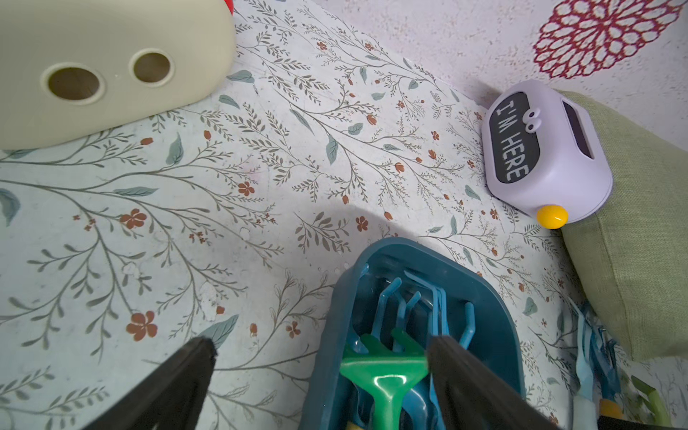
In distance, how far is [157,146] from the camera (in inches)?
8.24

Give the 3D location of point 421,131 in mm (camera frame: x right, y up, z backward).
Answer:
(142, 116, -361)

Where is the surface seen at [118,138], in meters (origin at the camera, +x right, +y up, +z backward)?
(-0.174, 0.059, -0.201)

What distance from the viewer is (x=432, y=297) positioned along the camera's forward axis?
226mm

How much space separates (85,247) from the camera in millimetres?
168

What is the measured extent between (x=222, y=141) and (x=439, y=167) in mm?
285

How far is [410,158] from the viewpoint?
1.076 feet

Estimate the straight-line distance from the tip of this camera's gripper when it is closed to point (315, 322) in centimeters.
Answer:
11.8

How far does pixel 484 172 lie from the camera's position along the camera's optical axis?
1.263ft

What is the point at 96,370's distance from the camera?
149 millimetres

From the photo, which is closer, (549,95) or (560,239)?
(549,95)

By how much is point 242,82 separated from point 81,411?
281 millimetres

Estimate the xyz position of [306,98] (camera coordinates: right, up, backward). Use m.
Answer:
(-0.026, 0.133, -0.294)

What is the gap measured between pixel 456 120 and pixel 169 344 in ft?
1.549

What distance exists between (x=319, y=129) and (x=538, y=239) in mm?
376

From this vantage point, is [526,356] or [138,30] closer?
[138,30]

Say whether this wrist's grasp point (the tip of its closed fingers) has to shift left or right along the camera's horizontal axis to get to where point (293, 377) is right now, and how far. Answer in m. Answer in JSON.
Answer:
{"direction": "left", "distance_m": 0.026}

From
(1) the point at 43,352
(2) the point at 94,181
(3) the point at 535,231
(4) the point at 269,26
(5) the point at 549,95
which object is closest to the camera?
(1) the point at 43,352

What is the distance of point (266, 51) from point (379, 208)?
22.8 cm

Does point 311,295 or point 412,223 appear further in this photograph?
point 412,223

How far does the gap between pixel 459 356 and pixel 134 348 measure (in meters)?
0.192

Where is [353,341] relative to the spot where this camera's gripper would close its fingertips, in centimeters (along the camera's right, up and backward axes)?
(2.0, -4.3, -9.1)

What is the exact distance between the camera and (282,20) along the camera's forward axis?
0.330 meters

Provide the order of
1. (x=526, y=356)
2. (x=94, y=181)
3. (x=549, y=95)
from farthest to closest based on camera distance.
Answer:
1. (x=549, y=95)
2. (x=526, y=356)
3. (x=94, y=181)

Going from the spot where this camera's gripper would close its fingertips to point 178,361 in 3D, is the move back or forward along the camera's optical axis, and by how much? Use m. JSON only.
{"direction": "back", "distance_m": 0.018}

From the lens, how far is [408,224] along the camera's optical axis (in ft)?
0.931

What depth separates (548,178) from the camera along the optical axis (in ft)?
0.971
